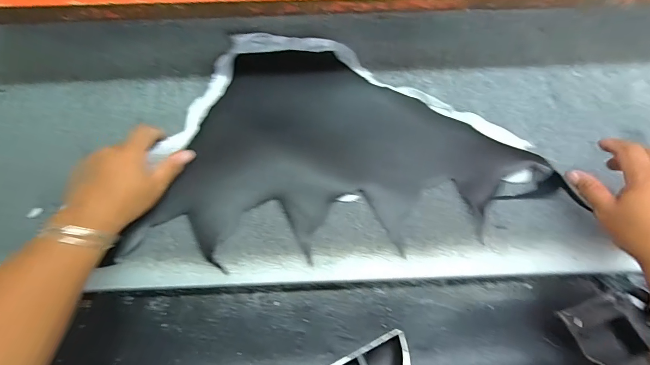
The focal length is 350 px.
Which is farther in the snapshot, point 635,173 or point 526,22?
point 526,22

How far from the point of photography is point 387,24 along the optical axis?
50.4 centimetres

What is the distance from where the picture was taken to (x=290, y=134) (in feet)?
1.481

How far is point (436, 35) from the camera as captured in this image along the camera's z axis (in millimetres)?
504

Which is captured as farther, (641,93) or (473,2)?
(641,93)

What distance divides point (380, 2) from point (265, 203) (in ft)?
0.840

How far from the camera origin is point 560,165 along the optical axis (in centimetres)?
43.9

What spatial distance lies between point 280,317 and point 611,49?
58.5 cm

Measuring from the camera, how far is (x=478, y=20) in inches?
20.37

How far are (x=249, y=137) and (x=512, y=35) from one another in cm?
40.6

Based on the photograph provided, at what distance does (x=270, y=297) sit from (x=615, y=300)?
0.399 meters

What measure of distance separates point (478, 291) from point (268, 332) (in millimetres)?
252

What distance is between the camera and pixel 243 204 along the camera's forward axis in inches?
16.74

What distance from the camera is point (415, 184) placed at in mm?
434

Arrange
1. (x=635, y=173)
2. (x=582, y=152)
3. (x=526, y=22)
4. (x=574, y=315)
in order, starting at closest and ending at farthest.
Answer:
(x=635, y=173) → (x=574, y=315) → (x=582, y=152) → (x=526, y=22)

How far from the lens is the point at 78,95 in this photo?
18.48 inches

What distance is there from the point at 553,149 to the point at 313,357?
0.387 m

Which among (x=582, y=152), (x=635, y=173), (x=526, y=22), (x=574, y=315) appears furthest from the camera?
(x=526, y=22)

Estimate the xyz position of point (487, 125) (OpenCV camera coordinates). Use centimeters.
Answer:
(21.1, -7.5, 46.0)

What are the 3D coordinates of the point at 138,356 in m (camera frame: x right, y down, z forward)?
(-0.203, 0.190, 0.390)

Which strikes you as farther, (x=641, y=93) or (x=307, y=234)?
(x=641, y=93)

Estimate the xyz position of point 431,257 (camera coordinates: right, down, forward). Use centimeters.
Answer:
(12.2, 8.5, 40.8)

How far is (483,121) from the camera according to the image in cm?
46.1
